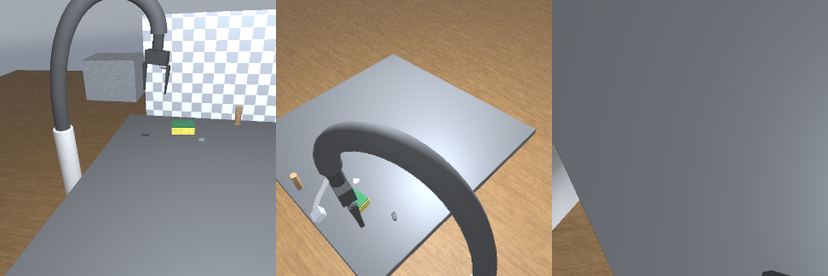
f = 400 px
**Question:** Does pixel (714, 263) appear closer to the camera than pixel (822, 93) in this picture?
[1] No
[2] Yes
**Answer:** [1] No

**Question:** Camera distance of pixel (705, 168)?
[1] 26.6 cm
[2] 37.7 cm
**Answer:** [1] 26.6 cm

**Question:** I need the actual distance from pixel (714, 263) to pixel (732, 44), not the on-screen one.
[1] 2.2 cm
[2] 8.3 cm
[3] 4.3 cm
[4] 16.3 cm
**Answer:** [4] 16.3 cm

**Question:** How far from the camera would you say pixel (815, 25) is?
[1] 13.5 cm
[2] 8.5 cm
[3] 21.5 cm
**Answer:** [3] 21.5 cm

